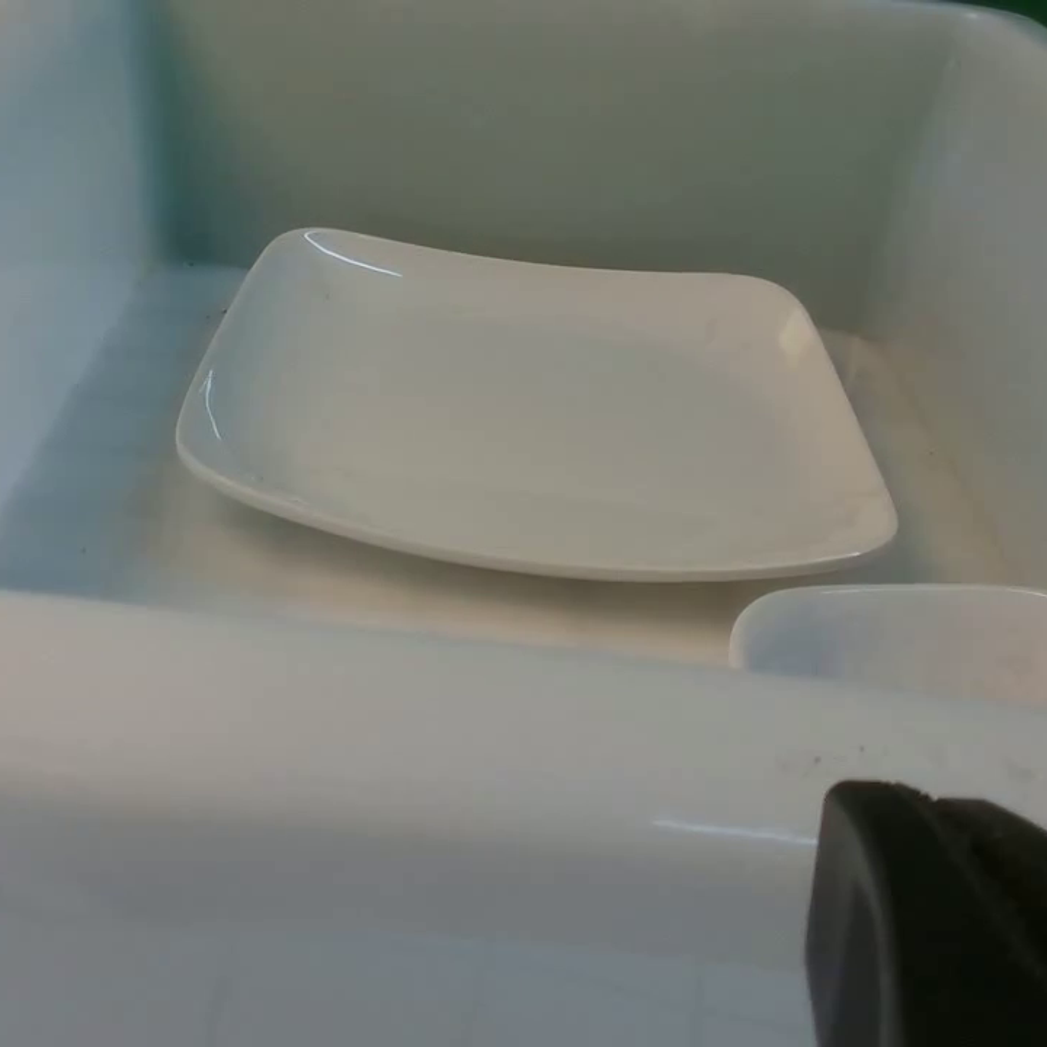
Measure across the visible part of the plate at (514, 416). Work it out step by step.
Actual span ≈ 23.0 cm
Edge pixels: (196, 375), (870, 450)
Span in pixels = √((870 - 196)² + (450 - 375)²) = 678 px
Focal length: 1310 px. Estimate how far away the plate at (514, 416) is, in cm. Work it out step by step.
Distance from the camera = focal length × actual span / span in pixels = 1310 × 23.0 / 678 = 44.4 cm
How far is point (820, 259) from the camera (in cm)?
56.3
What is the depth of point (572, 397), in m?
0.482
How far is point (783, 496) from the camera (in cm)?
43.9
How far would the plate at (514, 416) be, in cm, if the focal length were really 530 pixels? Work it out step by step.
Distance from the camera = focal length × actual span / span in pixels = 530 × 23.0 / 678 = 18.0 cm
